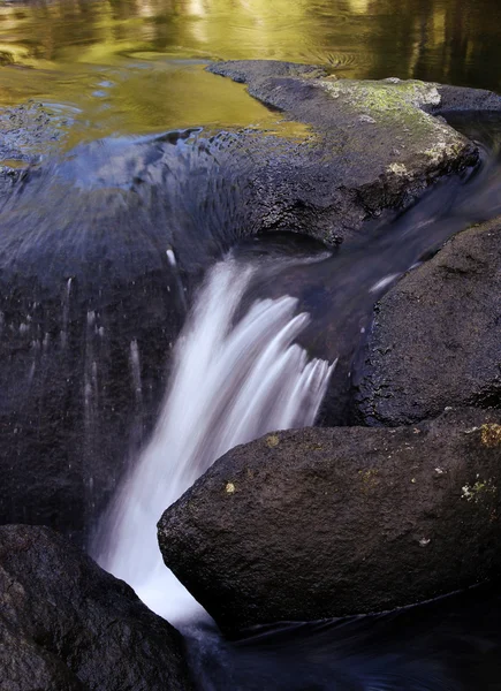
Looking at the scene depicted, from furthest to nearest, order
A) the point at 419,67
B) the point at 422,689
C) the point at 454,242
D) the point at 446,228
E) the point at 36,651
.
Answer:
the point at 419,67 > the point at 446,228 > the point at 454,242 > the point at 422,689 > the point at 36,651

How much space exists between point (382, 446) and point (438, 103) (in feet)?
14.2

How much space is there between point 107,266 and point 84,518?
137 centimetres

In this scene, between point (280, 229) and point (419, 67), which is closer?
point (280, 229)

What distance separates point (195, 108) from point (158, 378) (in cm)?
338

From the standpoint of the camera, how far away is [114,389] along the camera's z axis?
13.3ft

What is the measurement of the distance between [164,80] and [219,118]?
5.70ft

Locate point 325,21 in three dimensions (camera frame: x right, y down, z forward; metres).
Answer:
(1.07, -4.64, 11.06)

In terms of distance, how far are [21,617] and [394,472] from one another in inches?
57.1

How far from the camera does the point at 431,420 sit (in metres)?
3.15

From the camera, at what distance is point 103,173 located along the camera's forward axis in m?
5.39

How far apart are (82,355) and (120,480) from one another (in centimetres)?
68

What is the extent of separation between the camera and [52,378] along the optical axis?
159 inches

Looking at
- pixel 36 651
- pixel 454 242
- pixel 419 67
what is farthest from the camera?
pixel 419 67

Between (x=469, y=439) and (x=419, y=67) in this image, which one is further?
(x=419, y=67)

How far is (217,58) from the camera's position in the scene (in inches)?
341

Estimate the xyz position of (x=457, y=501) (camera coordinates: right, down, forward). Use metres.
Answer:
(0.81, 0.61, 3.02)

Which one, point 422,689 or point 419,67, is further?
point 419,67

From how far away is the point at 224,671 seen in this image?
10.0ft

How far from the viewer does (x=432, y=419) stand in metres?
3.17

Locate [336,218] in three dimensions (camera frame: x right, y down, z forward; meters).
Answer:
(0.53, -0.78, 4.77)

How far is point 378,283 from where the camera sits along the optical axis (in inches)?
165

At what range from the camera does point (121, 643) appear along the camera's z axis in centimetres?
267
